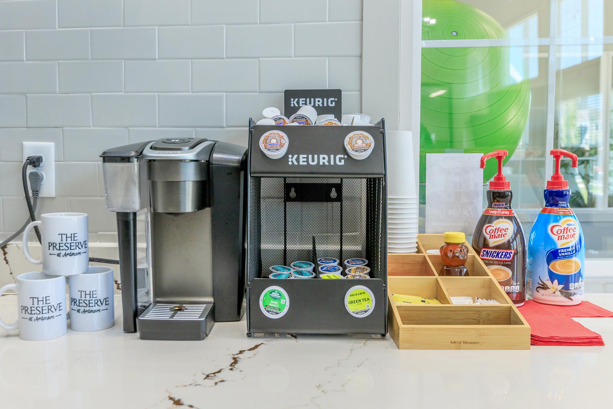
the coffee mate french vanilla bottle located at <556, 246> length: 28 cm
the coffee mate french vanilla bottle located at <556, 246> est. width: 10 cm
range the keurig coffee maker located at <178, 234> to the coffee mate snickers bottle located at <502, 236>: 57 cm
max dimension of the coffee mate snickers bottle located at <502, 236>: 28 cm
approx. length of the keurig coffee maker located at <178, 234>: 33 cm
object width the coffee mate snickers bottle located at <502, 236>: 9 cm
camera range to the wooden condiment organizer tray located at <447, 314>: 94 cm
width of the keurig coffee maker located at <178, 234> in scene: 21 cm
